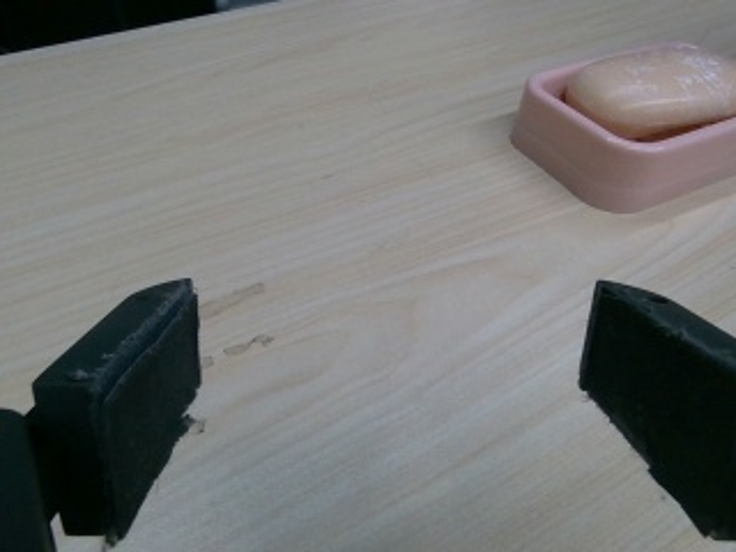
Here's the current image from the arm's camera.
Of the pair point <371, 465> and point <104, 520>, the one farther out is point <371, 465>.
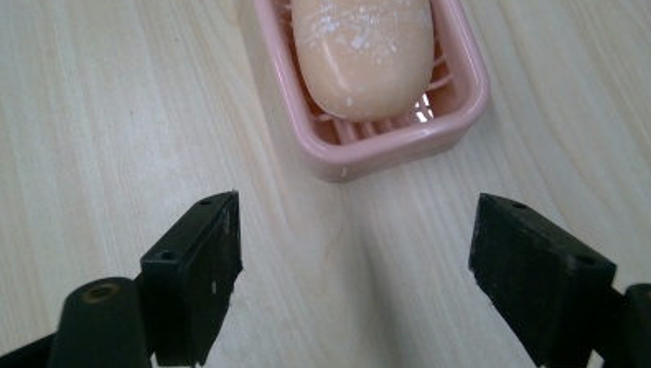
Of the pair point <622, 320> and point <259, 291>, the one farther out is point <259, 291>.
